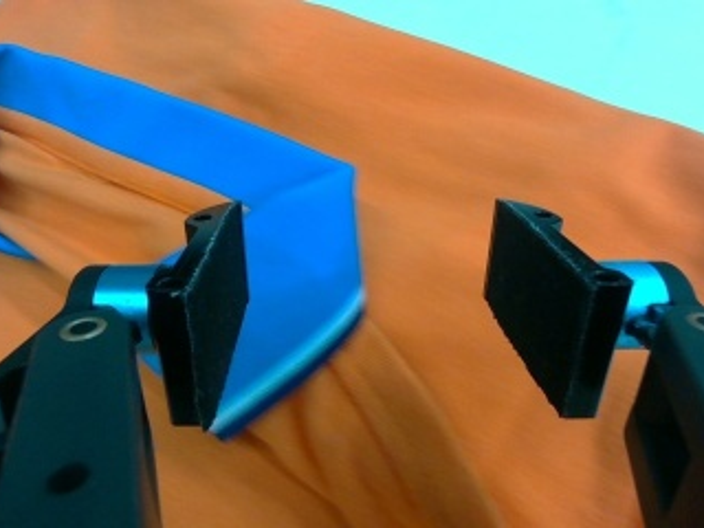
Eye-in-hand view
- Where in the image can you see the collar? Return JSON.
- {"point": [137, 122]}
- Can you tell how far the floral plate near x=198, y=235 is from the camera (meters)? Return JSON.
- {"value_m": null}
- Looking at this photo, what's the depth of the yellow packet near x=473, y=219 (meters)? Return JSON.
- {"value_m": null}
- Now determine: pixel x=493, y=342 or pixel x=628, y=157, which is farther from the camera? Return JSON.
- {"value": "pixel x=628, y=157"}
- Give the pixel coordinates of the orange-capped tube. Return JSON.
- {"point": null}
